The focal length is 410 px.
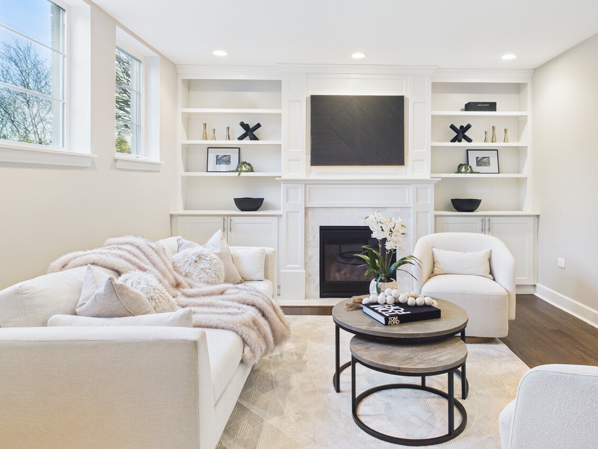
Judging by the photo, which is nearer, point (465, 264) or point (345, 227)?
point (465, 264)

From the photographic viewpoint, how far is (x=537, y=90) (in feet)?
13.8

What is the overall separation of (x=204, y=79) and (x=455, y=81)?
2.92m

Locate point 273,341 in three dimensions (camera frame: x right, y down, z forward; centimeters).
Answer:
(-14, 70, 259)

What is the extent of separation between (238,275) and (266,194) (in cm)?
177

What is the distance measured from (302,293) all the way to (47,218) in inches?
101

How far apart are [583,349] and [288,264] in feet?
9.12

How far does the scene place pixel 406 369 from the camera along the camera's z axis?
6.07 ft

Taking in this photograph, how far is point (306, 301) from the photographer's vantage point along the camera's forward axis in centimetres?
446

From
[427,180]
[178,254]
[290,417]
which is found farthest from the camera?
[427,180]

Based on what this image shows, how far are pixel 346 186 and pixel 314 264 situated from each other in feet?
3.02

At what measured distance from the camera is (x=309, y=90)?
444cm

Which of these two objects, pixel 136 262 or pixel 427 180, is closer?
pixel 136 262

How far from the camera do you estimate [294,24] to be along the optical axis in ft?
10.5

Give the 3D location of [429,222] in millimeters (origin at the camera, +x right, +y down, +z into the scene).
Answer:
(1439, -31, 4364)

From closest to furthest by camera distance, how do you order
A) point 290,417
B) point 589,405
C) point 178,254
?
point 589,405
point 290,417
point 178,254

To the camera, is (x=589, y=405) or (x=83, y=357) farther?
(x=83, y=357)

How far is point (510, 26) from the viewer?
3.03 m

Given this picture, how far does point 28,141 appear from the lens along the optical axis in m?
2.61

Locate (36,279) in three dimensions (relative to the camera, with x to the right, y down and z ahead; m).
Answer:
(-1.12, 0.22, 1.93)

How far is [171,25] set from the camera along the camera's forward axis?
3.32 m

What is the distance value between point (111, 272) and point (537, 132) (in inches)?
171

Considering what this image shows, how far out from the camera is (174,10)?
3010mm
